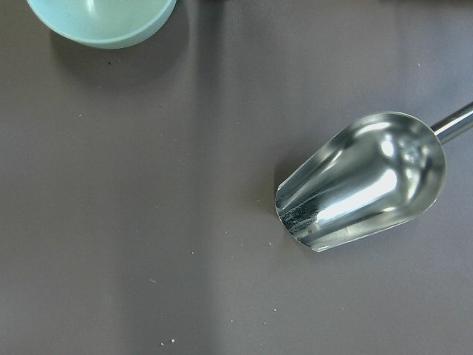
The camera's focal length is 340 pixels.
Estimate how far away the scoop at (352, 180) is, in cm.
29.4
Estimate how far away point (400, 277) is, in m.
0.33
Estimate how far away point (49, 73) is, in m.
0.34
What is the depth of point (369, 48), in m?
0.33
